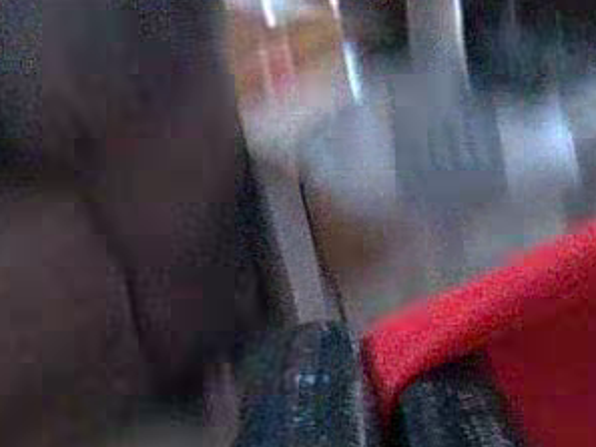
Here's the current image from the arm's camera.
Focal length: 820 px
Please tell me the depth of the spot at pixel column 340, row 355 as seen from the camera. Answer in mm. 78 millimeters
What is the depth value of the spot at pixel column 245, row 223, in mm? 986 millimeters
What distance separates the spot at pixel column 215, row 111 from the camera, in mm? 904 millimeters
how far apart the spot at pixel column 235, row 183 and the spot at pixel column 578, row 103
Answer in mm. 382 millimeters
